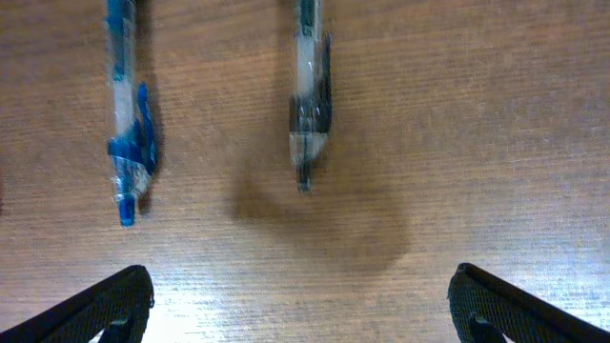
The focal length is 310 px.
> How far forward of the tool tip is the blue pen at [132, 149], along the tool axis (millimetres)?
37 millimetres
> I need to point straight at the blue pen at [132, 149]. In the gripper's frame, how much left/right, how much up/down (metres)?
0.065 metres left; 0.029 metres up
